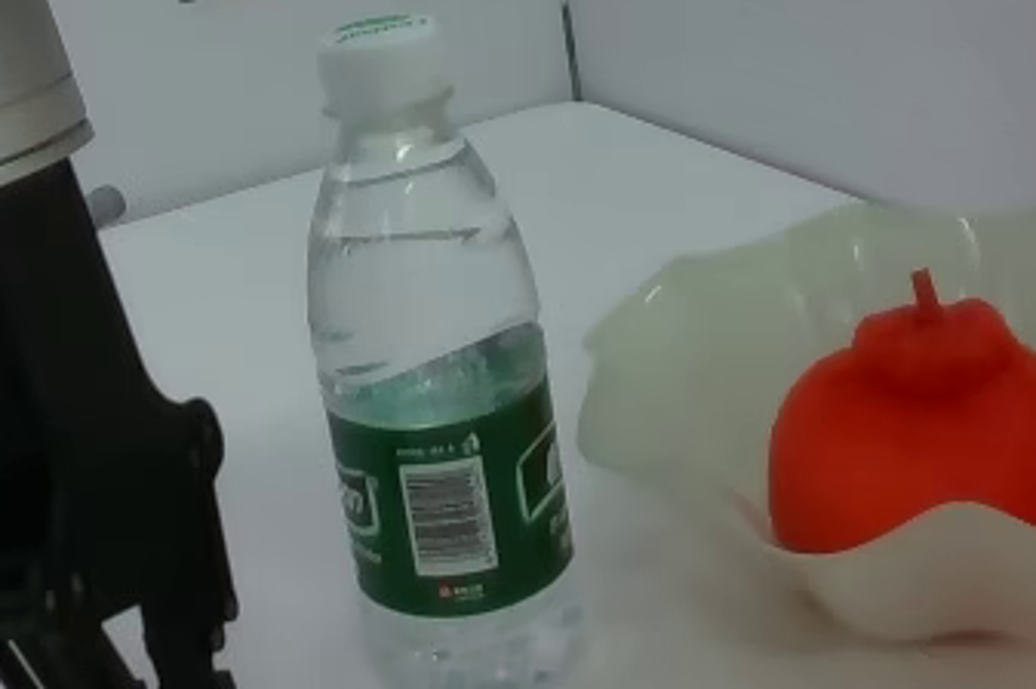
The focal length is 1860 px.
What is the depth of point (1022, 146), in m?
0.697
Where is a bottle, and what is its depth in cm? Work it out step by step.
Position in the image: (419, 275)
Endpoints: (321, 376), (543, 342)
Apparent size = √((543 − 321)² + (376 − 342)²) = 225 px
Actual size ≈ 5.8 cm
Distance from the camera = focal length × actual size ÷ apparent size = 1860 × 5.8 ÷ 225 = 47.9 cm
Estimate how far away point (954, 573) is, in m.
0.446
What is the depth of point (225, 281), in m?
0.835
